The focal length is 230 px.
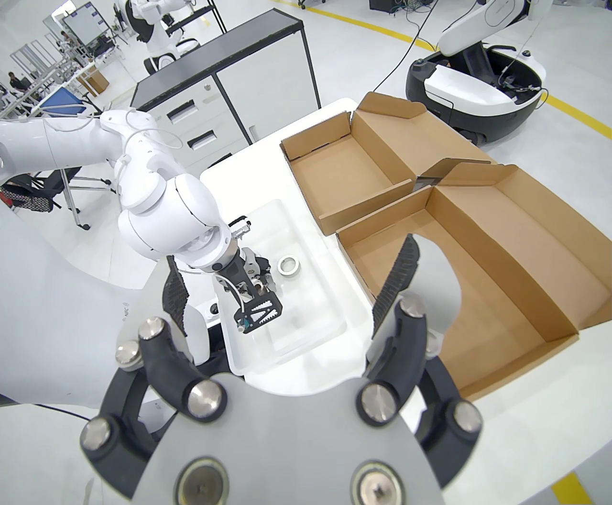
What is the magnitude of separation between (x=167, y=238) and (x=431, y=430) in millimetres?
291

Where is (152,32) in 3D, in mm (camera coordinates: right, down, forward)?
(-1084, -1609, 1657)

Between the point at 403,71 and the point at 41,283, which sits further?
the point at 403,71

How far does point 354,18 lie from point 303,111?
3122 millimetres

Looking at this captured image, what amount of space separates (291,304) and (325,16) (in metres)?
4.411

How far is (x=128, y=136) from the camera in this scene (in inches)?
12.96

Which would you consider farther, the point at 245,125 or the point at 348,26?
the point at 348,26

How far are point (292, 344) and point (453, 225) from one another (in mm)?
386

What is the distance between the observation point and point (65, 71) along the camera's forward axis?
3.768 metres

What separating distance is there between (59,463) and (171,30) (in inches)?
145.66

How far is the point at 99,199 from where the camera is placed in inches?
98.96

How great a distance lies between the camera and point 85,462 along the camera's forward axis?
1.157 m

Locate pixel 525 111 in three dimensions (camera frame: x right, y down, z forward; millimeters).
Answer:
(1309, -737, 1166)

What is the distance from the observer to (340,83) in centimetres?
220.5

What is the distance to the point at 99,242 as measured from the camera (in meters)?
2.089

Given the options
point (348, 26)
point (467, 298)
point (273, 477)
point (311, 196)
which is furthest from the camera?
point (348, 26)

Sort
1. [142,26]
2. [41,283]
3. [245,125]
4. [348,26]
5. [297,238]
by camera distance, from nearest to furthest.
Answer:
1. [41,283]
2. [297,238]
3. [245,125]
4. [142,26]
5. [348,26]

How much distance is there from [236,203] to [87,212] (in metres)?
2.770

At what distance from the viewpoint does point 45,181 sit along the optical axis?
78.78 inches

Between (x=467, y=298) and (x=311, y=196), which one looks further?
(x=311, y=196)

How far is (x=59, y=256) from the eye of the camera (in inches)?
14.24

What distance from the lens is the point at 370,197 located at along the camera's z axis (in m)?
0.471

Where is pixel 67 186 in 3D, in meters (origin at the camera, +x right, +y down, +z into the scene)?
(-2.001, -0.490, 1.950)
